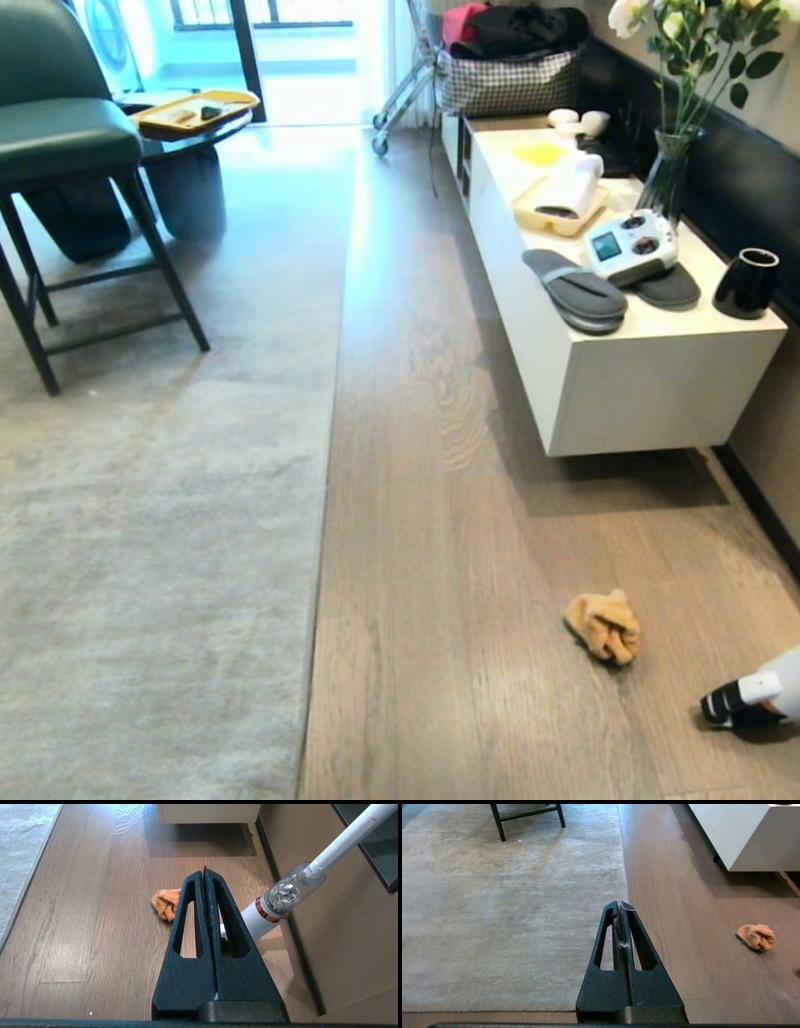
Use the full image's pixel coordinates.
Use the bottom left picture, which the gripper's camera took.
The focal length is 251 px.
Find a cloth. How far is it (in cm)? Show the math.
Location: (164, 902)
Edges: (160, 919), (168, 889)
Size in the image = sqrt((168 - 160)**2 + (919 - 889)**2) = 31 px
True size ~ 9.9 cm
Distance = focal length * true size / size in the image = 251 * 9.9 / 31 = 80.2 cm
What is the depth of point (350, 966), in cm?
53.7
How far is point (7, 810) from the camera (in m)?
1.16
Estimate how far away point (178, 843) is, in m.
1.06
